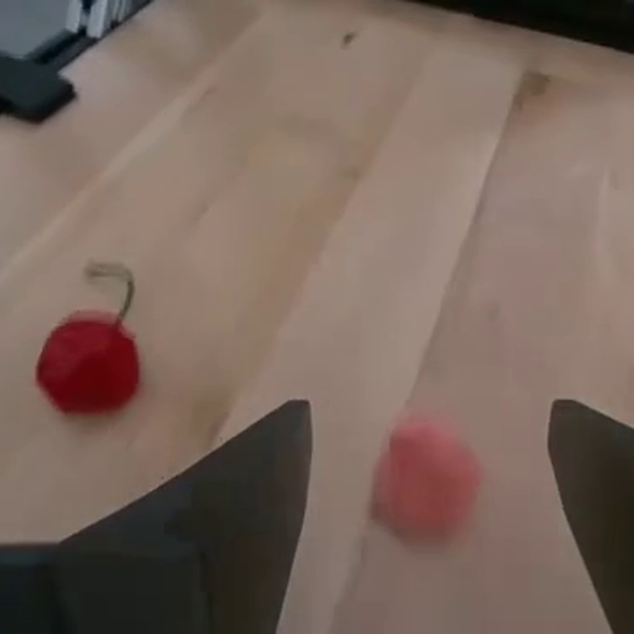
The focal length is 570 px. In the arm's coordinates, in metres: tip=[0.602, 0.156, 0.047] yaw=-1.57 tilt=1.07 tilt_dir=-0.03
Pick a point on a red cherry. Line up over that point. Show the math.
Red cherry: pixel (88, 360)
Where the gripper would land: (418, 506)
Offset right in the image ≈ -0.085 m
Offset up in the image ≈ 0.029 m
Image right, in the arm's axes = (cos(yaw), sin(yaw)) = (cos(-1.57), sin(-1.57)) = (0.001, -1.000)
Image up, in the arm's axes = (-sin(yaw), cos(yaw)) = (1.000, 0.001)
Move = offset right · image right + offset up · image up = -0.085 · (0.001, -1.000) + 0.029 · (1.000, 0.001) = (0.029, 0.085) m
New position = tip + move = (0.602, 0.156) + (0.029, 0.085) = (0.631, 0.241) m
Distance to move = √(0.029² + 0.085²) = 0.090 m
Lined up already (within 0.02 m)? 0.090 ≥ 0.02, so no
